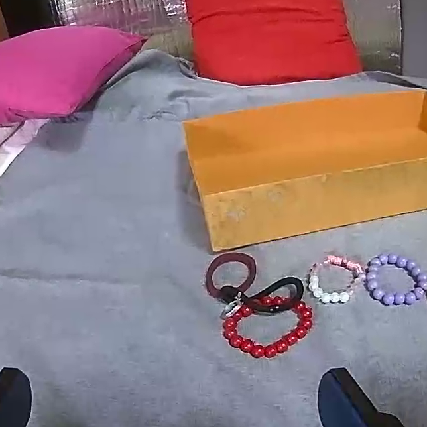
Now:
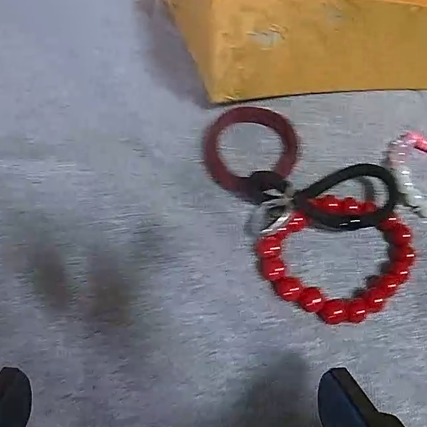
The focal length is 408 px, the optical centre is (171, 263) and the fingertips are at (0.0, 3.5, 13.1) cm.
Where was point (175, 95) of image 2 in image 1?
[196, 247]
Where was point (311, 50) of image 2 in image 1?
[264, 218]
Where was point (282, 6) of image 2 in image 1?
[242, 195]
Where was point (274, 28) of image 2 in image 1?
[239, 208]
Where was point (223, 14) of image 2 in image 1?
[210, 204]
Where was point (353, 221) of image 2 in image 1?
[277, 308]
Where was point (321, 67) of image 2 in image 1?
[271, 226]
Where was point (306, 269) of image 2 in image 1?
[248, 333]
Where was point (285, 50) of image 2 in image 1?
[248, 220]
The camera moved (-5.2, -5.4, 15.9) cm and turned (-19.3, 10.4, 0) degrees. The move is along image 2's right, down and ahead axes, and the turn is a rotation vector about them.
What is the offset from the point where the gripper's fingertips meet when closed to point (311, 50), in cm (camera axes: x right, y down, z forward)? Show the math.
Match in image 1: (264, 218)
Lens distortion: too large to triangulate
Depth ≈ 17.8 cm
Right of the camera ≈ 7.1 cm
Down from the camera ≈ -10.8 cm
Offset = (right, down, depth) − fingertips = (7.1, -10.8, 17.8) − (0.0, 3.5, 13.1) = (7.1, -14.3, 4.7) cm
Between the fingers? no
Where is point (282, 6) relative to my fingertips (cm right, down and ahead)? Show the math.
Match in image 1: (242, 195)
Lens distortion: too large to triangulate
Depth ≈ 15.7 cm
Right of the camera ≈ 5.2 cm
Down from the camera ≈ -11.9 cm
Offset = (right, down, depth) − fingertips = (5.2, -11.9, 15.7) − (0.0, 3.5, 13.1) = (5.2, -15.4, 2.6) cm
Between the fingers? no
